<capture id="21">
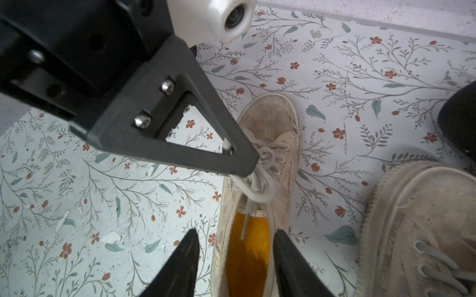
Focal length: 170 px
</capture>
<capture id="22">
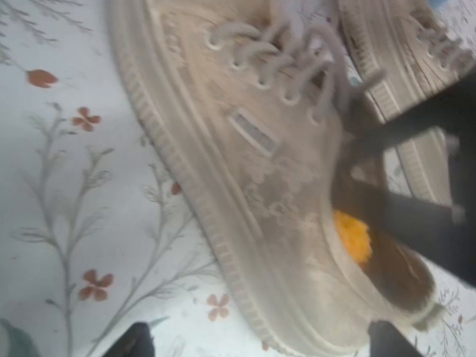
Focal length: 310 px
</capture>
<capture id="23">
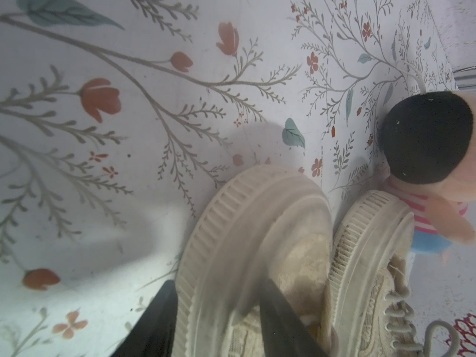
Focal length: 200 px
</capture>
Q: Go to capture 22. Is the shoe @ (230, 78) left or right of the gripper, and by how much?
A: Left 1.8 centimeters.
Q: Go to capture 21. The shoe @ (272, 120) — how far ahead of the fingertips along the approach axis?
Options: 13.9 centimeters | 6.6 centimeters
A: 13.9 centimeters
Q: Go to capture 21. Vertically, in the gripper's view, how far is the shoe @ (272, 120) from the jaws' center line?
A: Up 2.0 centimeters.
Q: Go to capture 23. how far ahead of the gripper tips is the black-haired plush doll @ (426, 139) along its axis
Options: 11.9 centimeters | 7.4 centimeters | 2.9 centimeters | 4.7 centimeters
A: 11.9 centimeters
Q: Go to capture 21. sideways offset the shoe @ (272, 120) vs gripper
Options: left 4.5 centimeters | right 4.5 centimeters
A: right 4.5 centimeters
